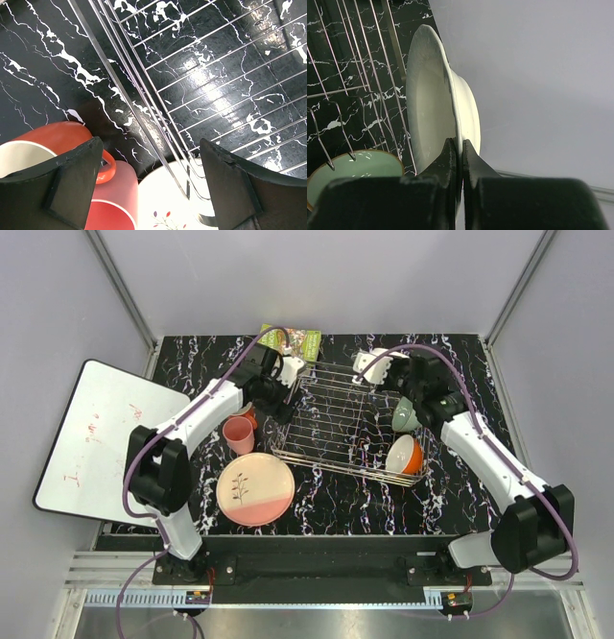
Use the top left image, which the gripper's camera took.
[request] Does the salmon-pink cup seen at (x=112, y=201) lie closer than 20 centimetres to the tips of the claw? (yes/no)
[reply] yes
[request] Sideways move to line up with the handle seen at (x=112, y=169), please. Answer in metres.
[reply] Estimate: 0.044 metres to the left.
